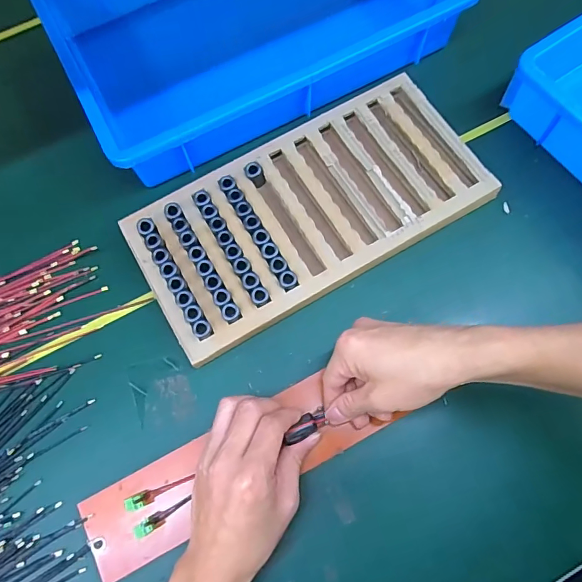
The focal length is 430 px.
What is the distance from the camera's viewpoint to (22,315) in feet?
1.46

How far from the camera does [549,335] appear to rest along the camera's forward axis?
0.30m

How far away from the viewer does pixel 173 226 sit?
441 mm

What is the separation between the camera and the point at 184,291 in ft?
1.38

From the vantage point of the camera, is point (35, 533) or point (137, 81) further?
point (137, 81)

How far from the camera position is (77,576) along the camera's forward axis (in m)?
0.37

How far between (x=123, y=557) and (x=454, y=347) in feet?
1.05

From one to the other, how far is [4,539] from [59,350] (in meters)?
0.17

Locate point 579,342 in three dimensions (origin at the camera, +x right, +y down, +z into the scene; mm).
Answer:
(196, 35, 294)

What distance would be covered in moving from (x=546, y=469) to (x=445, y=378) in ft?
0.59

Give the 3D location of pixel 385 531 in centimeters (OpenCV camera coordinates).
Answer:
(8.6, 21.7, 39.1)

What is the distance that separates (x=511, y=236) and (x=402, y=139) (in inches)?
6.15

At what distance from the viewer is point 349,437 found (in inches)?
15.59

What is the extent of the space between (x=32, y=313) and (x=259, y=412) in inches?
10.49

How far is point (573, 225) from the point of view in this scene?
45.3cm

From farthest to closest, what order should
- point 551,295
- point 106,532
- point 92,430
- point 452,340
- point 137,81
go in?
point 137,81 > point 551,295 > point 92,430 > point 106,532 > point 452,340

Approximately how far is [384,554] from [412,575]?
0.03 m

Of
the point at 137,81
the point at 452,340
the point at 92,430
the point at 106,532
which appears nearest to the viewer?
the point at 452,340

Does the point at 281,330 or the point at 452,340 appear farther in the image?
the point at 281,330

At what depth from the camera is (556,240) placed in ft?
1.50

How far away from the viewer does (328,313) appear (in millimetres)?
434

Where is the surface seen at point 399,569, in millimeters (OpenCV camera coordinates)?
(95, 243, 379)

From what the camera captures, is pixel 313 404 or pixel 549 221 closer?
pixel 313 404
